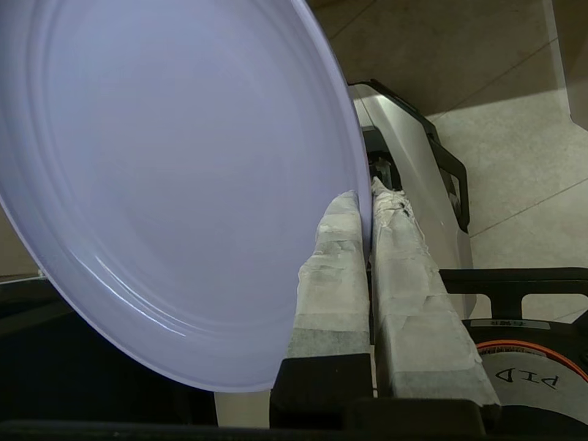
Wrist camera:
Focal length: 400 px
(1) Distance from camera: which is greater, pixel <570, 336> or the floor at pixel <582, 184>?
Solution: the floor at pixel <582, 184>
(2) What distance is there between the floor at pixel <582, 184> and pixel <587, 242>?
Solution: approximately 16.4cm
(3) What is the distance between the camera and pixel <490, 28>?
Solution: approximately 89.0cm
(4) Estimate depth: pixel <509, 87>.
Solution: approximately 92.1cm
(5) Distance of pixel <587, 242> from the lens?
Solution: approximately 97.7cm
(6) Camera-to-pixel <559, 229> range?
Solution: approximately 99.4cm
